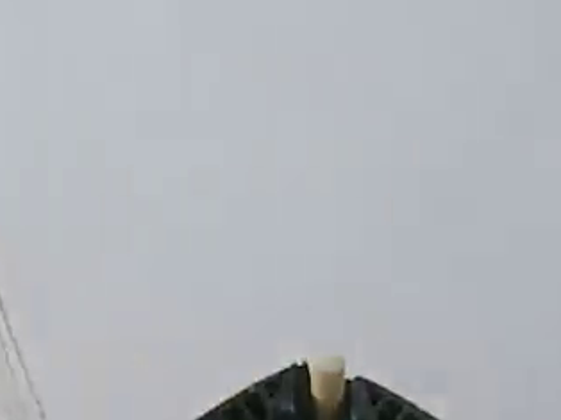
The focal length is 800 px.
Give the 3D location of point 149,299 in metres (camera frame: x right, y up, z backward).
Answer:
(-0.098, -0.068, -0.623)

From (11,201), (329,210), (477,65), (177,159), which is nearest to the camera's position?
(477,65)

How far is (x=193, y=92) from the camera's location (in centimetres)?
57.0

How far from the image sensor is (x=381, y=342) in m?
0.543

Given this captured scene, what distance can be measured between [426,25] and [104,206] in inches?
11.09

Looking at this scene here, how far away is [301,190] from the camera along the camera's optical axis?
21.56 inches

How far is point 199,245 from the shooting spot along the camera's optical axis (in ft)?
1.948

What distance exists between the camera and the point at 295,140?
542 mm

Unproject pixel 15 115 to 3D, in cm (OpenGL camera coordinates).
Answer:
(-19.9, 7.2, -64.6)

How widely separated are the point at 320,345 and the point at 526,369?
0.145 metres

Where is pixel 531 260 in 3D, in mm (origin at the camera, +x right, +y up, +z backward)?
(154, -31, -482)

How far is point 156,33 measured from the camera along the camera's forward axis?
575 mm

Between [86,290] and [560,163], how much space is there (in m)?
0.376

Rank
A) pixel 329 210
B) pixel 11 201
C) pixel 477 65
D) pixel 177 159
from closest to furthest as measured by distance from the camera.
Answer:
pixel 477 65 < pixel 329 210 < pixel 177 159 < pixel 11 201

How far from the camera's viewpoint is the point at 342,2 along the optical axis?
0.508m

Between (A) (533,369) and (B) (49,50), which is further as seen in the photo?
(B) (49,50)

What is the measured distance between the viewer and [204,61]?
562 mm

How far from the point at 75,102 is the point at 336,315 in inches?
9.81

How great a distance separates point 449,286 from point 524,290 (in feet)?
0.161

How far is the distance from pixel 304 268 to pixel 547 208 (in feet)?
0.570

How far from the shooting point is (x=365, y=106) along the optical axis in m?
0.514

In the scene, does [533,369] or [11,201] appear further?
[11,201]

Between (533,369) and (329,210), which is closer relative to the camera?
(533,369)
